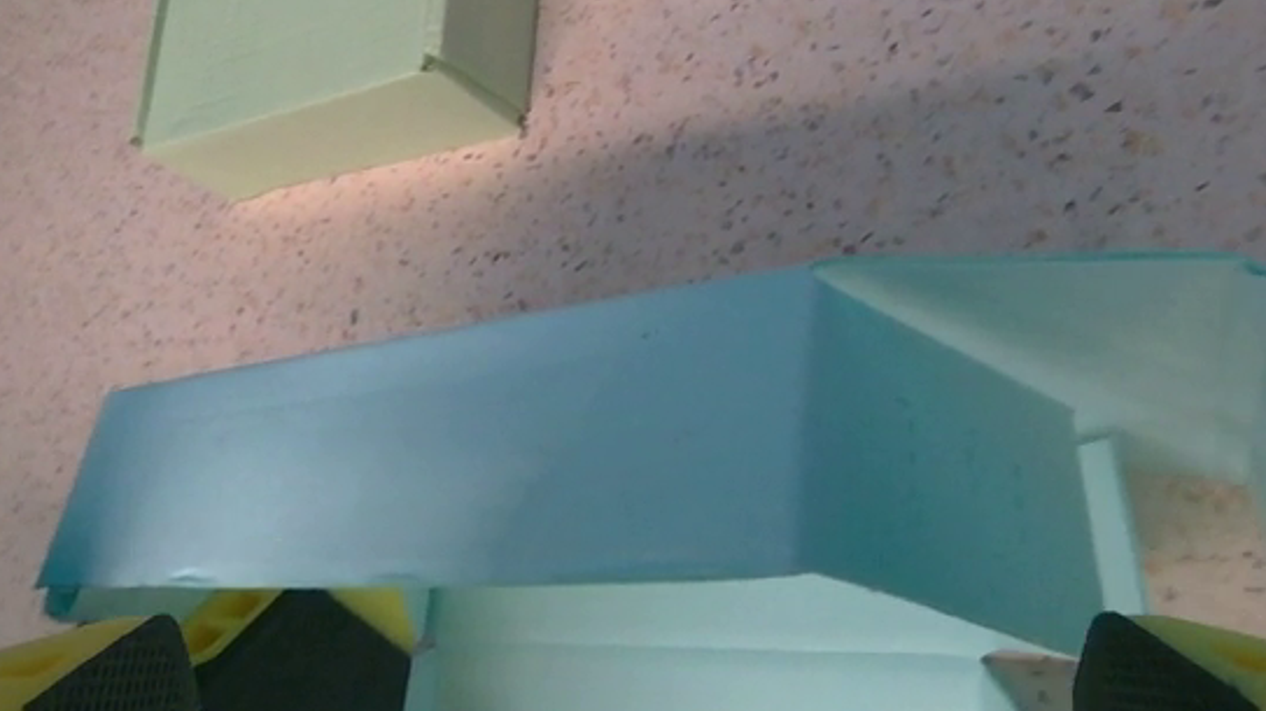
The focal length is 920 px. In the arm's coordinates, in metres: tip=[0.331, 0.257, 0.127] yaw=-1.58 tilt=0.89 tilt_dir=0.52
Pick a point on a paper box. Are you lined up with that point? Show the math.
Paper box: at (723, 528)
Where the gripper would land if lowered vertically: (932, 623)
Error right in the picture ≈ 0.007 m (as if seen from straight overhead; perspective puts the point's pixel left of the landing spot)
Error up in the picture ≈ 0.014 m
Picture right, in the arm's axes = (cos(yaw), sin(yaw)) = (cos(-1.58), sin(-1.58)) = (-0.009, -1.000)
Picture up, in the arm's axes = (-sin(yaw), cos(yaw)) = (1.000, -0.009)
Move = error right · picture right + error up · picture up = 0.007 · (-0.009, -1.000) + 0.014 · (1.000, -0.009) = (0.014, -0.007) m
Goal = tip + move = (0.331, 0.257) + (0.014, -0.007) = (0.345, 0.250) m
Length of the move = √(0.014² + (-0.007)²) = 0.016 m
Lined up (within 0.02 m)? 0.016 < 0.02, so yes
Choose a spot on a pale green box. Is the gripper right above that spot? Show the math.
Pale green box: at (346, 12)
Where the gripper would land if lowered vertically: (932, 623)
Error right in the picture ≈ -0.145 m
Error up in the picture ≈ 0.174 m
Picture right, in the arm's axes = (cos(yaw), sin(yaw)) = (cos(-1.58), sin(-1.58)) = (-0.009, -1.000)
Picture up, in the arm's axes = (-sin(yaw), cos(yaw)) = (1.000, -0.009)
Move = error right · picture right + error up · picture up = -0.145 · (-0.009, -1.000) + 0.174 · (1.000, -0.009) = (0.175, 0.143) m
Goal = tip + move = (0.331, 0.257) + (0.175, 0.143) = (0.506, 0.400) m
Length of the move = √(0.175² + 0.143²) = 0.226 m
Lined up (within 0.02 m)? 0.226 ≥ 0.02, so no
